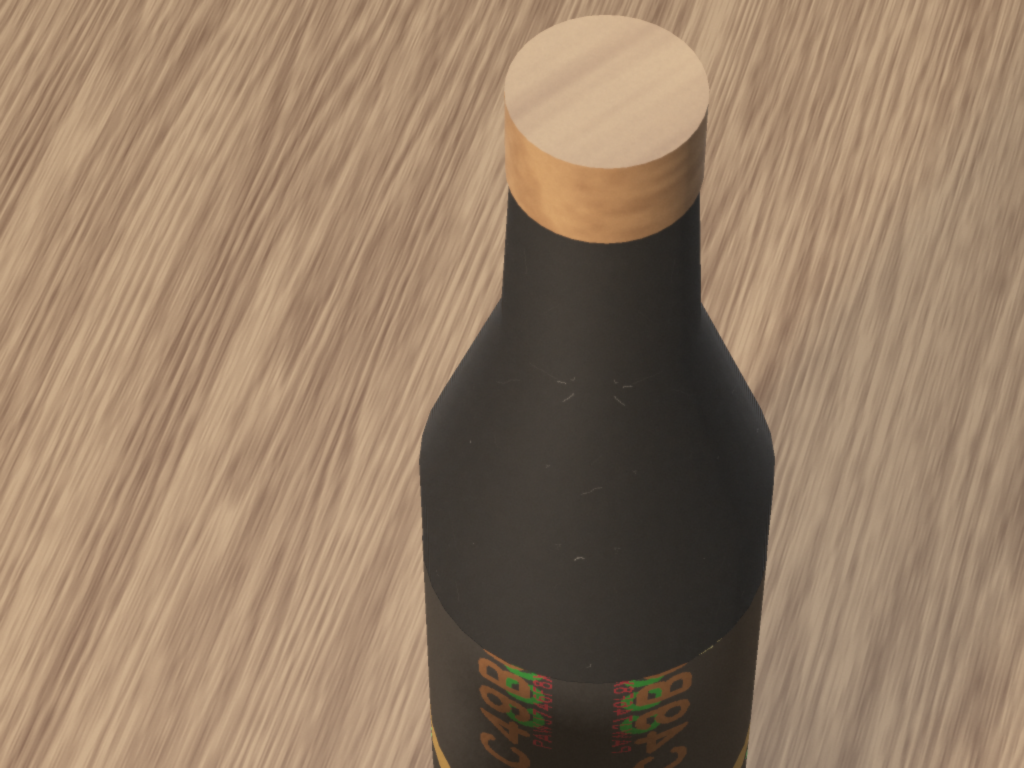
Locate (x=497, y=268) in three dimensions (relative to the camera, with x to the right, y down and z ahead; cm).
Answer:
(-0.3, -2.6, 76.5)

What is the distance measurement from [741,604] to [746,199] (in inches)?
8.82

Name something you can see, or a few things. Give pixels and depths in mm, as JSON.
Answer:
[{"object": "bottle", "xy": [597, 441], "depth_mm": 527}]

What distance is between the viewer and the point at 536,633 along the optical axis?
21.84 inches

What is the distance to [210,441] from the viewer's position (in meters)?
0.74

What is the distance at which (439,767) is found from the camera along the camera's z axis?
62.6 cm

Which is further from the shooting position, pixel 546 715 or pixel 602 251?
pixel 546 715

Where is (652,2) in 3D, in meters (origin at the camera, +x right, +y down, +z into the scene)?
(0.034, -0.093, 0.814)

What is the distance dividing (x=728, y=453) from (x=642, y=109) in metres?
0.08

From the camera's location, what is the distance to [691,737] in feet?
1.93

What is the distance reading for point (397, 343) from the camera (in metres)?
0.75

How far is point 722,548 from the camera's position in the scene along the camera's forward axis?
21.59 inches

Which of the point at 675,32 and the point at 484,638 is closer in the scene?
the point at 484,638

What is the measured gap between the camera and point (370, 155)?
785 millimetres

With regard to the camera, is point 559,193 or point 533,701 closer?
point 559,193

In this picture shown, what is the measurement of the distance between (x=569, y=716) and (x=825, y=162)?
0.24m

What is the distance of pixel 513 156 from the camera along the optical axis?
491mm

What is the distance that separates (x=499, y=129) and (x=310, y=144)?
45 mm
